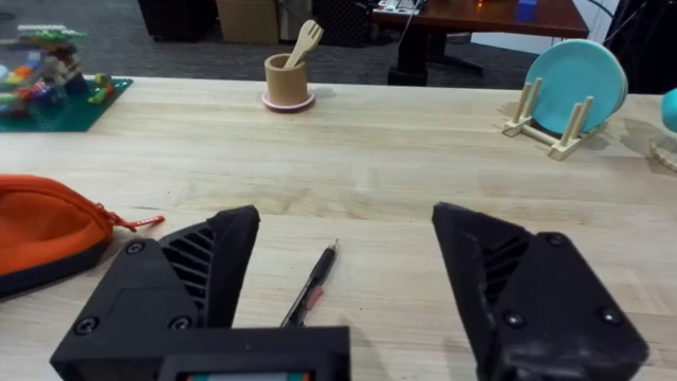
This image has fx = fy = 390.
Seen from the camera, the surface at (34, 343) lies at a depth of 30 cm.
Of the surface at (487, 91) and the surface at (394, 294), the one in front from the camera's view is the surface at (394, 294).
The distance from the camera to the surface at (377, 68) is 285 cm.
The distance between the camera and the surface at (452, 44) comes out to 302 cm.
